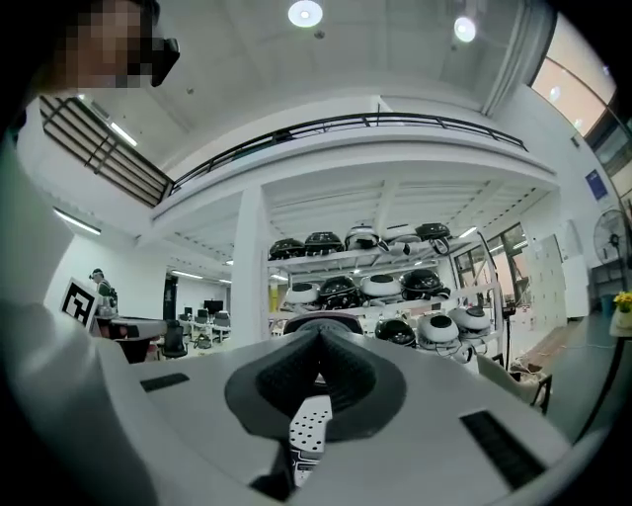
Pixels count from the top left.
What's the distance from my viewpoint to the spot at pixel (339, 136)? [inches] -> 48.1 in.
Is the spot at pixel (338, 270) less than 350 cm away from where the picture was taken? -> Yes.
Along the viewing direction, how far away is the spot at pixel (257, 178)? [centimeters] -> 139.2 cm.
